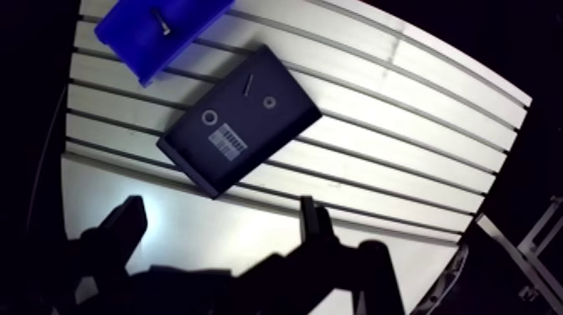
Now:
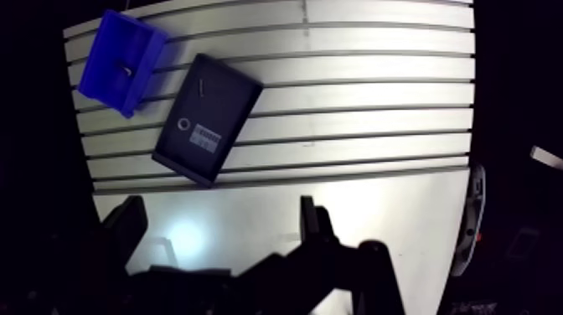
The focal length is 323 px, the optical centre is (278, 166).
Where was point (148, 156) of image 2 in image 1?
[151, 138]
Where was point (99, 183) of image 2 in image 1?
[73, 144]
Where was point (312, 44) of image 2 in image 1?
[383, 87]
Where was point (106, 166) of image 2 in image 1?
[90, 128]
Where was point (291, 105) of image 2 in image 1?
[336, 140]
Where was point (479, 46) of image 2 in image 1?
hidden
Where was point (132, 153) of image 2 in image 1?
[130, 127]
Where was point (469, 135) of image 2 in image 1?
[470, 218]
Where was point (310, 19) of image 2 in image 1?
[395, 61]
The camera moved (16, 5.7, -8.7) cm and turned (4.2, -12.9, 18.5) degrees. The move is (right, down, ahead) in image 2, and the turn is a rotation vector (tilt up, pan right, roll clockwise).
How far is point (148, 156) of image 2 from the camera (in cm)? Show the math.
Same point in image 1: (151, 138)
Lens distortion: too large to triangulate
Depth ≈ 58.6 cm
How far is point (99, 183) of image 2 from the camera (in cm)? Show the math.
Same point in image 1: (73, 144)
Lens distortion: too large to triangulate
Depth ≈ 60.9 cm
